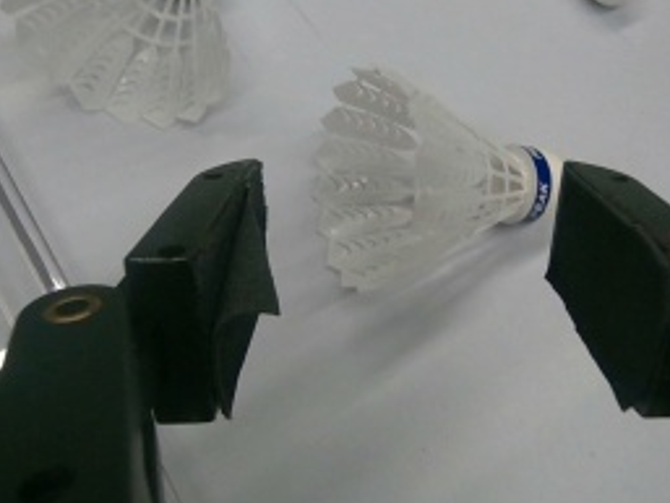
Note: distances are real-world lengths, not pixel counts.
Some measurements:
Give me the direct distance from pixel (228, 152) to pixel (556, 449).
about 6 inches

Which of the two, pixel (228, 152) or pixel (556, 449), is further from the camera?
pixel (228, 152)

What is the direct line distance between pixel (504, 129) and pixel (295, 243)?
about 4 inches

Which of pixel (634, 496) and pixel (504, 129) is at the front, depth-wise?
pixel (634, 496)

For this image, determine the depth of pixel (295, 243).
about 7 inches

What's nearer the camera in this picture, pixel (478, 121) or pixel (632, 321)?
pixel (632, 321)

What's the 3D distance pixel (478, 121) to pixel (632, 321)?
about 6 inches

